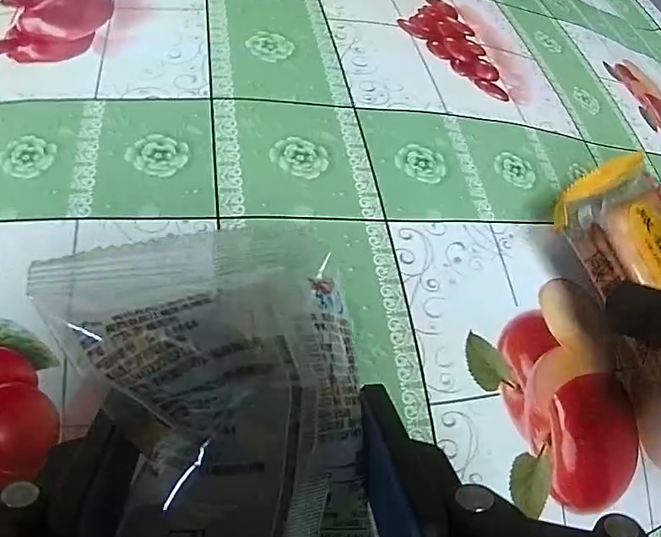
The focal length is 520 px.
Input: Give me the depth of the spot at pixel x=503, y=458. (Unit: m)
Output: roughly 0.153m
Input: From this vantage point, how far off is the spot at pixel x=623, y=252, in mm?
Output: roughly 167mm
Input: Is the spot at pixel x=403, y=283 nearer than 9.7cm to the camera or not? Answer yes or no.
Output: no
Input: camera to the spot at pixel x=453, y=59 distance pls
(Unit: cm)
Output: roughly 25.5cm
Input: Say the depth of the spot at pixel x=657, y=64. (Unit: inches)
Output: roughly 15.0in
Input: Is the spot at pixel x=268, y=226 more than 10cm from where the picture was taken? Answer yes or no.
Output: yes
